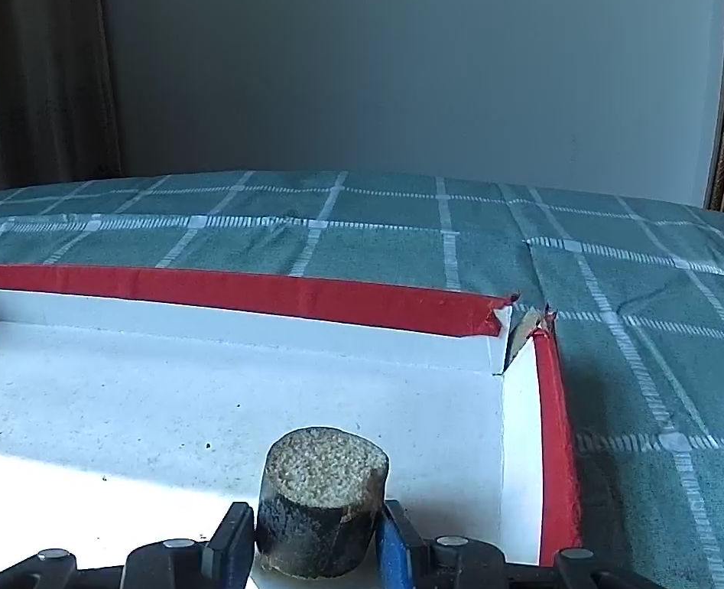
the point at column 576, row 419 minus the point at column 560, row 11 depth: -62 cm.
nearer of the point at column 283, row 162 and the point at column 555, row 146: The point at column 555, row 146.
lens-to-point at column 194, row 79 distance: 112 cm.
